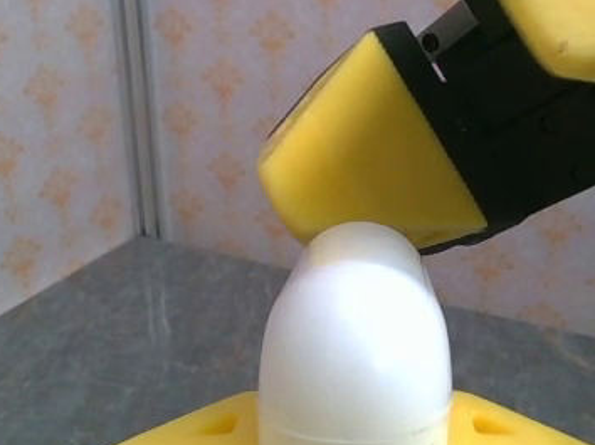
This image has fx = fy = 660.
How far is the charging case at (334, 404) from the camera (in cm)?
6.9
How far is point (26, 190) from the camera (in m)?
0.760
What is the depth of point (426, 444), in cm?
6.5
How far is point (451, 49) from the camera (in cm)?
18.6
